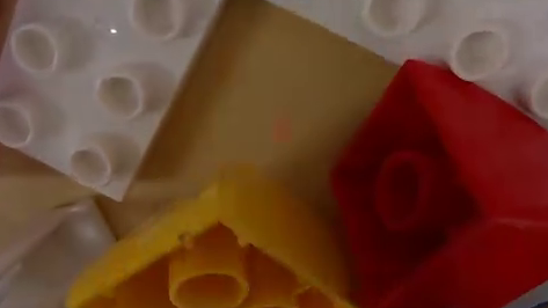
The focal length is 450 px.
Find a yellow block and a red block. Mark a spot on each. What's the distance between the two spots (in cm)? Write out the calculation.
Yellow block: at (233, 281), depth ≈ 7.5 cm
Red block: at (465, 244), depth ≈ 6.4 cm
Offset across the image ≈ 3.5 cm
Depth offset = 7.5 - 6.4 = 1.1 cm
Distance = sqrt(offset across the image^2 + depth offset^2) = sqrt(3.5^2 + 1.1^2) = 3.7 cm
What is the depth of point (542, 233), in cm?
6.4
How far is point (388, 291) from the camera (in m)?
0.076
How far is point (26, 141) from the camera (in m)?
0.089
